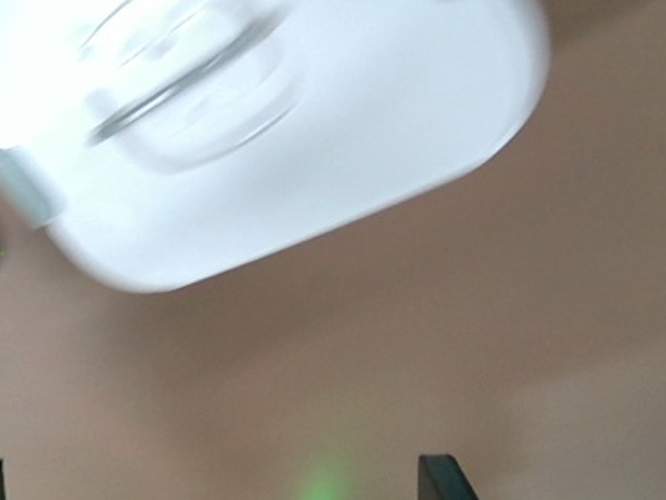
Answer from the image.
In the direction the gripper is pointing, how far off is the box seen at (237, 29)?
roughly 21.3 cm
